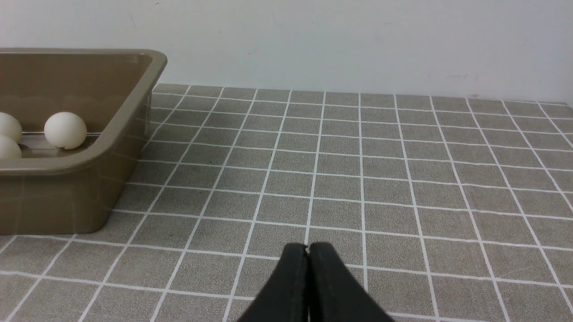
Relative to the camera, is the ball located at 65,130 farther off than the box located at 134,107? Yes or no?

Yes

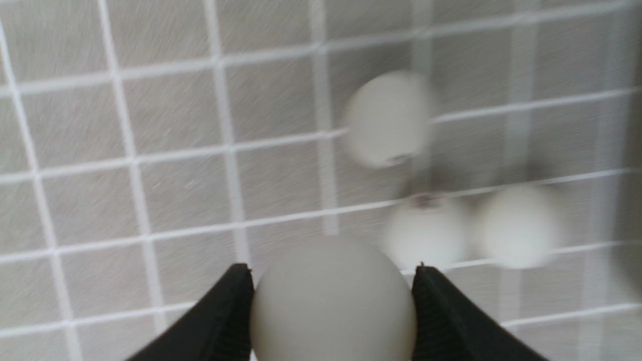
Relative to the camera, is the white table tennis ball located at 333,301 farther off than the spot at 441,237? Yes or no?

No

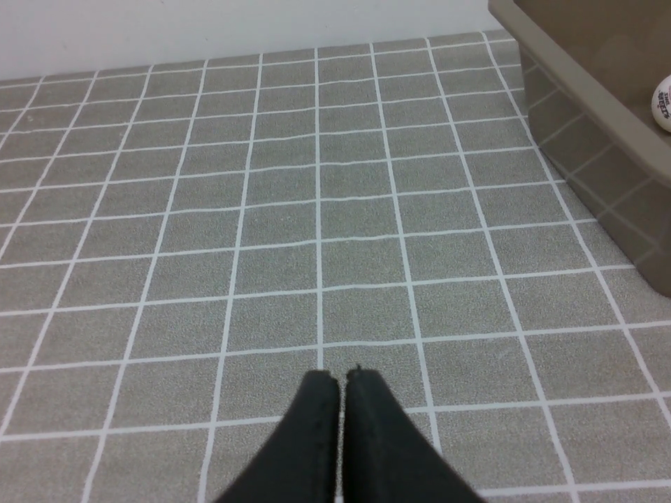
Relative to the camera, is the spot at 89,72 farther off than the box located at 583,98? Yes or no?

Yes

